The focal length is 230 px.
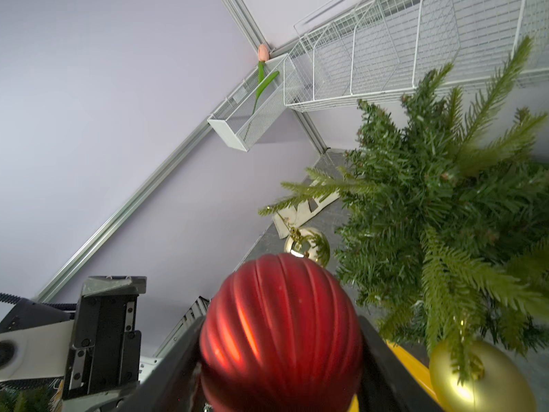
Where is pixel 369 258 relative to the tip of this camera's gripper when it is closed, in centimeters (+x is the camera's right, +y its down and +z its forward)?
(9.6, 0.1, 14.0)

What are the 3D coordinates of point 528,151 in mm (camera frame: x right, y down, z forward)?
(228, -46, 203)

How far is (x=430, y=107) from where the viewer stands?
181mm

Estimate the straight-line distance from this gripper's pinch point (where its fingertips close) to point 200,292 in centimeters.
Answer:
80.7

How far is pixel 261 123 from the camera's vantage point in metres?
0.644

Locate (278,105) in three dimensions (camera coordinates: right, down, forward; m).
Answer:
(0.013, -0.263, 0.642)

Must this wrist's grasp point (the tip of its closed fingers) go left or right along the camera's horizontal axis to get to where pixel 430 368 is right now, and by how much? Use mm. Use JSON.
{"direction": "right", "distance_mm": 121}

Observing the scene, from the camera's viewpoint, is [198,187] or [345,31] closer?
[345,31]

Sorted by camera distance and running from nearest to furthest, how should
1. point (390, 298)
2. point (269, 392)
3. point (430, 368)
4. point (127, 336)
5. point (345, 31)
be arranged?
point (269, 392), point (430, 368), point (390, 298), point (127, 336), point (345, 31)

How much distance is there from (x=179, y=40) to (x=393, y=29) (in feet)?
1.786

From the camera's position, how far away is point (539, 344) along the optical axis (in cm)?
19.6

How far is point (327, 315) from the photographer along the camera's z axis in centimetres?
7.1

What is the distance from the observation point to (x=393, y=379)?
0.211 feet

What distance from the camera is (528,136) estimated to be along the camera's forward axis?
0.192m

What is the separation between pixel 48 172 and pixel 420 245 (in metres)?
0.774

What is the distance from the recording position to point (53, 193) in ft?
1.875

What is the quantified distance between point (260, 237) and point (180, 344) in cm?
81.3

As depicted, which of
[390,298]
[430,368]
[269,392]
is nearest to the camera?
[269,392]

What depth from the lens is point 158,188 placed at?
0.684m

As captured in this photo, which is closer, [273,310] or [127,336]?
[273,310]

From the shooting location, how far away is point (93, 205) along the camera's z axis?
0.615 metres

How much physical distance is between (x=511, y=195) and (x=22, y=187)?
2.817 feet

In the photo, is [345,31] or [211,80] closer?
[345,31]

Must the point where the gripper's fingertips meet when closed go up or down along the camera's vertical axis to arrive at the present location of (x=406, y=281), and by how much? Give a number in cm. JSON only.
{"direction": "down", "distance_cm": 2.1}

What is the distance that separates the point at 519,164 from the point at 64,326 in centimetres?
44.7

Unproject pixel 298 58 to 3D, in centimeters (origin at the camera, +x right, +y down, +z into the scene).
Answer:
(7.0, -40.2, 66.2)

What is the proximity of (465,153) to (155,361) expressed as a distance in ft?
3.117
